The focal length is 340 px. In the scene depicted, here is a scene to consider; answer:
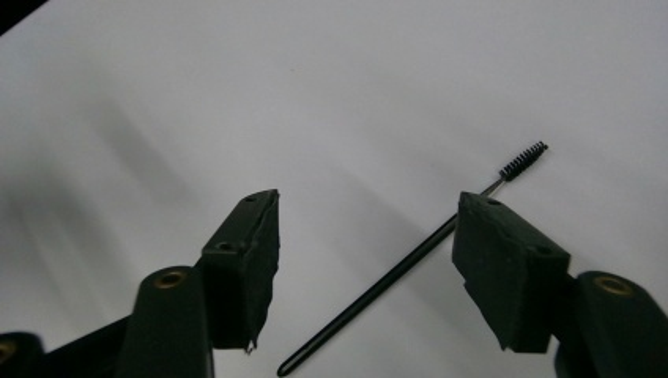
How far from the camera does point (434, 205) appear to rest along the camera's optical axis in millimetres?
177

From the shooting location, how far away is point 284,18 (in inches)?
10.25

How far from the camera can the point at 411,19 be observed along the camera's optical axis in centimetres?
22.9

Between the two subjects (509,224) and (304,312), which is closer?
(509,224)

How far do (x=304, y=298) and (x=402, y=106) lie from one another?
123 mm

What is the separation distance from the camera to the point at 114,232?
222 millimetres

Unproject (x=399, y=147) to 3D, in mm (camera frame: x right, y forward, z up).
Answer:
(37, 195, 24)

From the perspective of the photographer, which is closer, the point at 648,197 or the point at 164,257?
the point at 648,197

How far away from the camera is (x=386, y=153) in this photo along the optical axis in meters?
0.195

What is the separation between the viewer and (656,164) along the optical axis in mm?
159

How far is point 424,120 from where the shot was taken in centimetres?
19.7

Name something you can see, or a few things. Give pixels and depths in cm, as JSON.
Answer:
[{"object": "brush", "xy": [394, 273], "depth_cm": 16.7}]

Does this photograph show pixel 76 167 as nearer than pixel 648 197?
No

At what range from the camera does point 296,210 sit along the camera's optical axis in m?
0.195

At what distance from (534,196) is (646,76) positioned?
8.9cm

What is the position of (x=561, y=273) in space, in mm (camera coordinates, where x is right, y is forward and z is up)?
(46, 68, -17)

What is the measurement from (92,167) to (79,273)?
0.258 feet

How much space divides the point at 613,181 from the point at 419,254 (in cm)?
9.7
